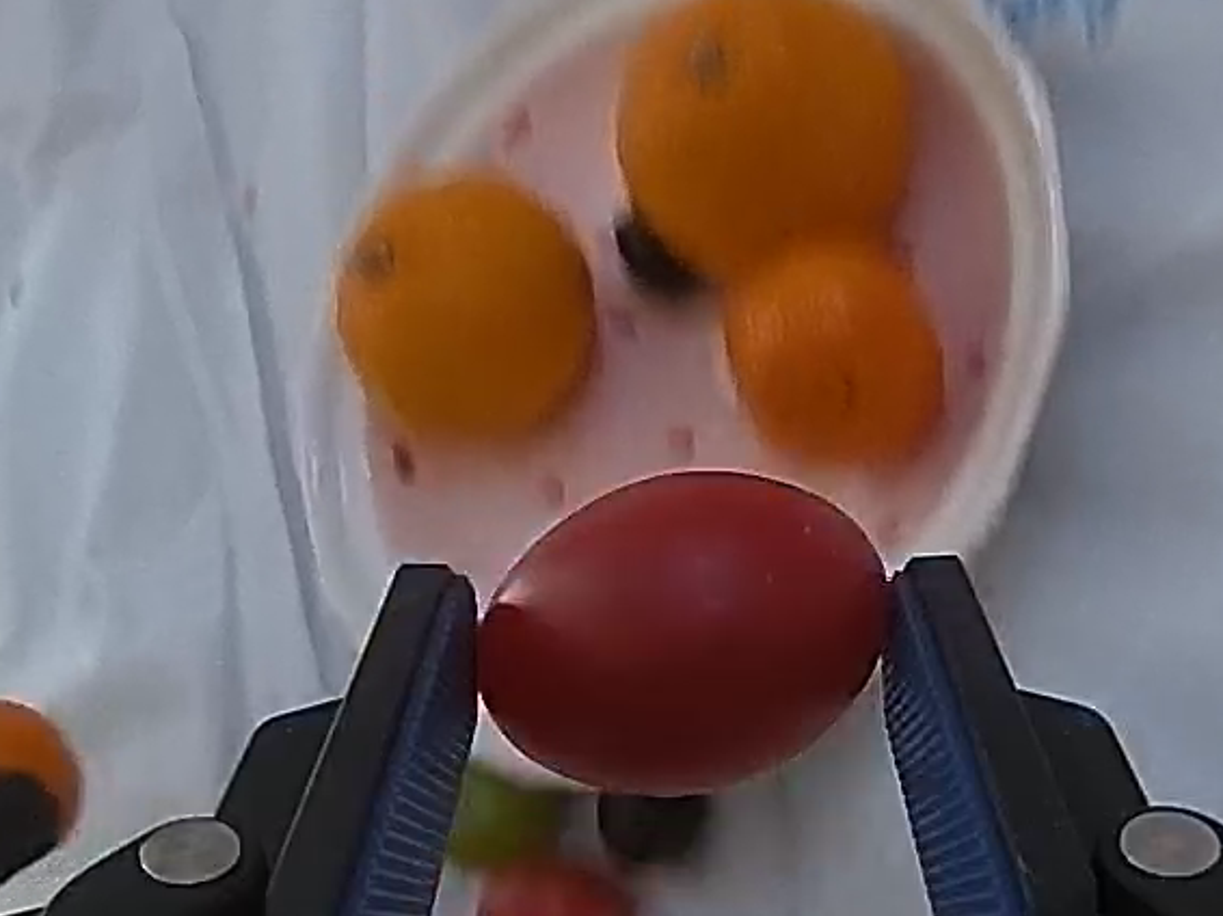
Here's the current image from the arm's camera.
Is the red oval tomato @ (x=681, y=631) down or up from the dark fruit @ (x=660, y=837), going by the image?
Up
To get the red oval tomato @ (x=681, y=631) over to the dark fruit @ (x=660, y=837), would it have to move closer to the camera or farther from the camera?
Farther
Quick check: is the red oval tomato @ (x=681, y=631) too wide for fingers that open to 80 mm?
No
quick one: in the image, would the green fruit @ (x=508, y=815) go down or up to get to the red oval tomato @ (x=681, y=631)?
Up
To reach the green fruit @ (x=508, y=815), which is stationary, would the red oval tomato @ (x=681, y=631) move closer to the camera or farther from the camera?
Farther
